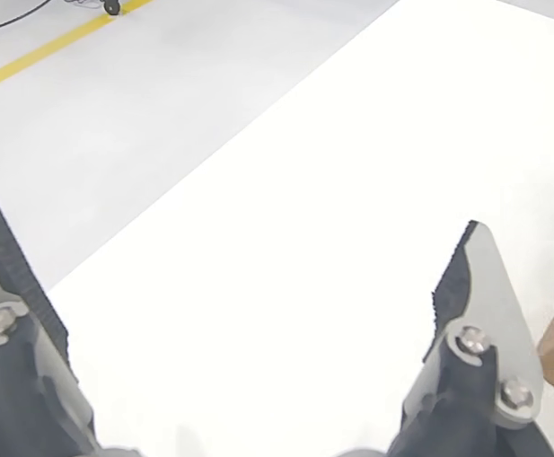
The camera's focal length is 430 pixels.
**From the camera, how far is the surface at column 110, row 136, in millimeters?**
1383 mm

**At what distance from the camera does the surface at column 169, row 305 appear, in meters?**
0.364 m

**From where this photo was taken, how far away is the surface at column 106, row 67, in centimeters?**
162.9 cm

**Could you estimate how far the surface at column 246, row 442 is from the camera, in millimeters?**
307 mm

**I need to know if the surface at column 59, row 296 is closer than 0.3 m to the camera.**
no

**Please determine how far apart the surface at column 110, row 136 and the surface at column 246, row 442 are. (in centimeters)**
128.3 cm

